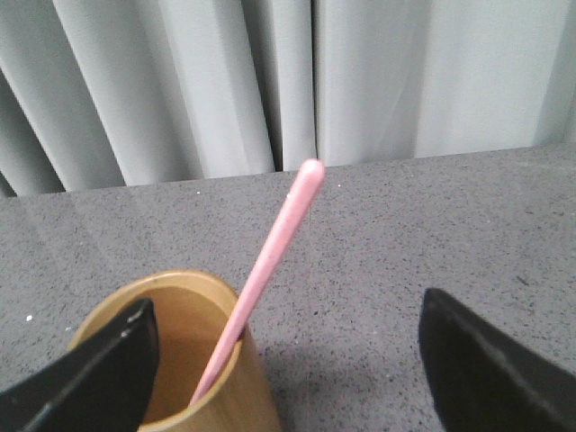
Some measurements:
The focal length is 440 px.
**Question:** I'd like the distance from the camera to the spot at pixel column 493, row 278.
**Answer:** Looks like 36.0 cm.

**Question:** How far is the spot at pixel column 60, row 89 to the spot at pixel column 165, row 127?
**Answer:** Straight line: 11.8 cm.

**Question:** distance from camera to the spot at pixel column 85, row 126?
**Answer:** It's roughly 53.7 cm from the lens.

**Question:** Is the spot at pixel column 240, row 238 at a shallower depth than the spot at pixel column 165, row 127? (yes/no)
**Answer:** Yes.

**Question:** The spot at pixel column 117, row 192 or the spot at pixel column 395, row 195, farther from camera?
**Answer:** the spot at pixel column 117, row 192

